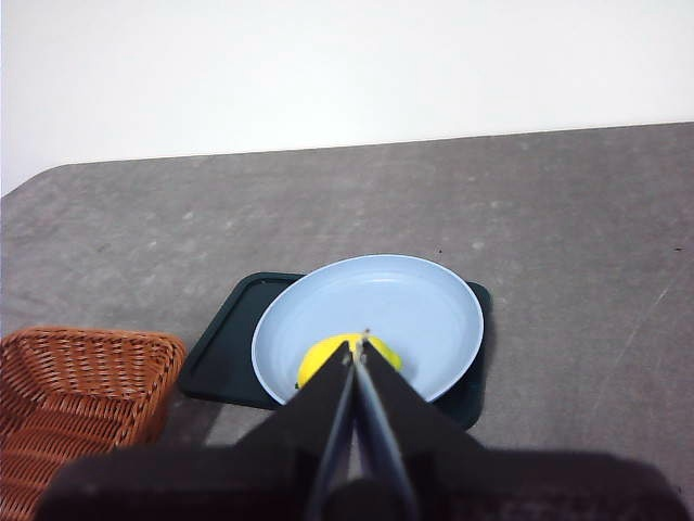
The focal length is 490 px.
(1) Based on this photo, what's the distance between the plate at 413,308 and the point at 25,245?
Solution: About 61.8 centimetres apart.
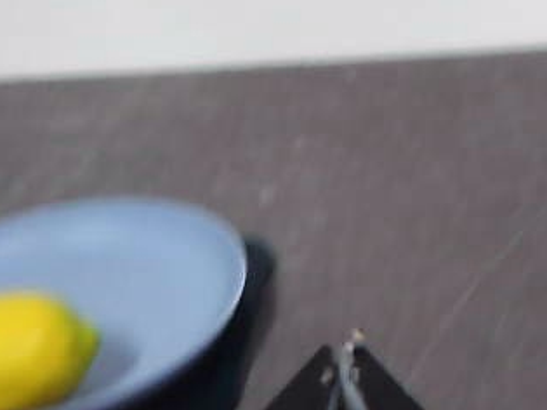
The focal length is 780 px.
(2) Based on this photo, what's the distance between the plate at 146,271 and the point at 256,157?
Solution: About 18.3 centimetres apart.
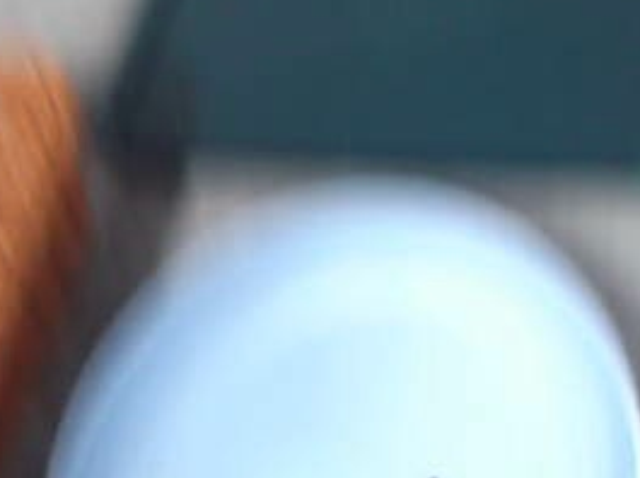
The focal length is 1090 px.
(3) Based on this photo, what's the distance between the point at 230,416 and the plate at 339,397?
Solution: About 4.2 centimetres apart.
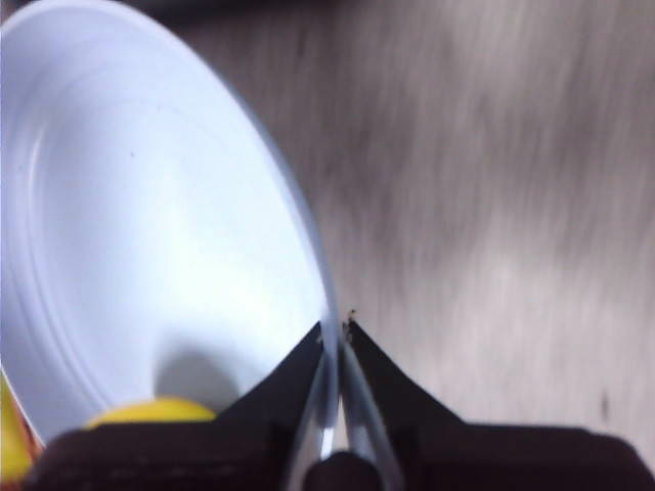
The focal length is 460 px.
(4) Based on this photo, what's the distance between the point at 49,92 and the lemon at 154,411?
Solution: About 12.5 centimetres apart.
